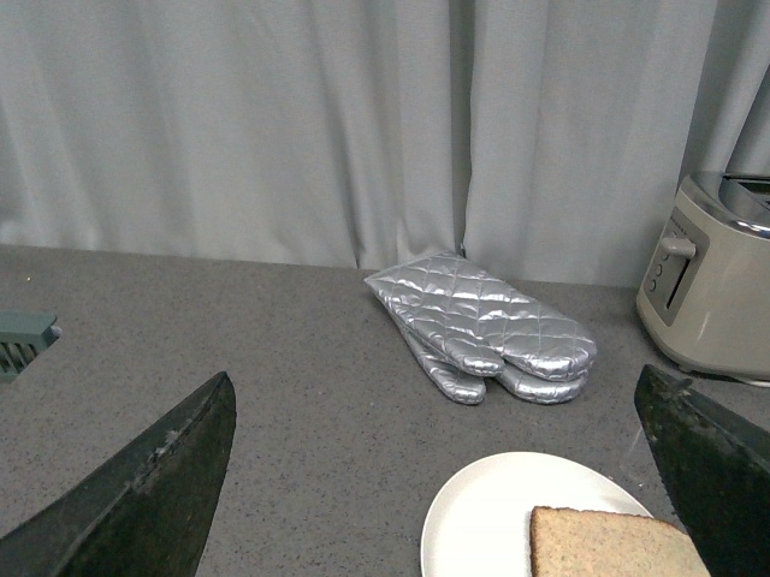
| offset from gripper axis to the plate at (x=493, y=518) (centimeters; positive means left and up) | (-8, -28) |
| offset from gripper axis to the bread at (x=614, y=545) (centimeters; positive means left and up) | (-16, -27) |
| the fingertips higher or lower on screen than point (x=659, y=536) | higher |
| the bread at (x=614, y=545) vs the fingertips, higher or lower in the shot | lower |
